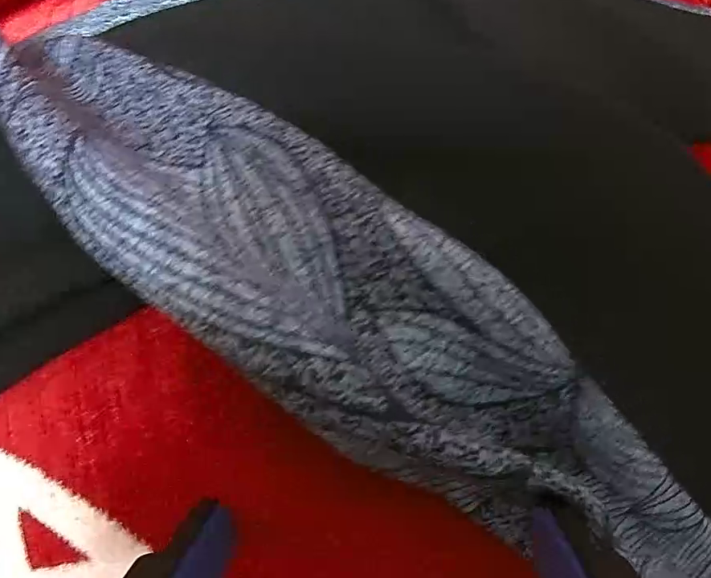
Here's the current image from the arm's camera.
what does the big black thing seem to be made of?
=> Smooth, probably stretchy fabric
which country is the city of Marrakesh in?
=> Marrakesh is in Morocco.
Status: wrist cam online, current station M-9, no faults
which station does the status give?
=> M-9
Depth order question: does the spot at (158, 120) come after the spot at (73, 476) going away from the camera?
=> yes
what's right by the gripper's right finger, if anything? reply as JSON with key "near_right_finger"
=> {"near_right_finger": "grey patterned fabric"}
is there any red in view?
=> Yes, there is a red surface under the other material.
